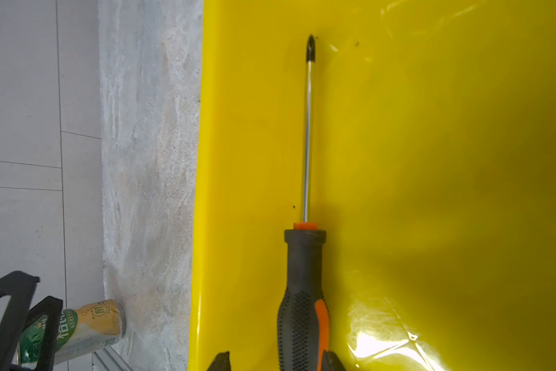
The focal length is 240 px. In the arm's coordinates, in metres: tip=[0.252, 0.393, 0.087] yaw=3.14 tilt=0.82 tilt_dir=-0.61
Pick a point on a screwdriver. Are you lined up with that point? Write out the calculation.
Screwdriver: pixel (303, 293)
Spot straight below the gripper: (333, 321)
Error right in the image ~ -0.011 m
Error up in the image ~ 0.014 m
Image right, in the arm's axes = (cos(yaw), sin(yaw)) = (cos(3.14), sin(3.14)) = (-1.000, 0.002)
Image up, in the arm's axes = (-sin(yaw), cos(yaw)) = (-0.002, -1.000)
Move = error right * image right + error up * image up = -0.011 * (-1.000, 0.002) + 0.014 * (-0.002, -1.000) = (0.011, -0.014) m
Target = tip + move = (0.252, 0.393) + (0.011, -0.014) = (0.263, 0.379) m
Distance to move = sqrt(0.011**2 + (-0.014)**2) = 0.018 m
Lined up (within 0.02 m)? 0.018 < 0.02, so yes
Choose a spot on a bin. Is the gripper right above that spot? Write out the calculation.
Bin: pixel (467, 162)
Spot straight below the gripper: (333, 321)
Error right in the image ~ 0.052 m
Error up in the image ~ 0.073 m
Image right, in the arm's axes = (cos(yaw), sin(yaw)) = (cos(3.14), sin(3.14)) = (-1.000, 0.002)
Image up, in the arm's axes = (-sin(yaw), cos(yaw)) = (-0.002, -1.000)
Move = error right * image right + error up * image up = 0.052 * (-1.000, 0.002) + 0.073 * (-0.002, -1.000) = (-0.052, -0.073) m
Target = tip + move = (0.252, 0.393) + (-0.052, -0.073) = (0.200, 0.320) m
Distance to move = sqrt((-0.052)**2 + (-0.073)**2) = 0.090 m
Lined up (within 0.02 m)? 0.090 >= 0.02, so no
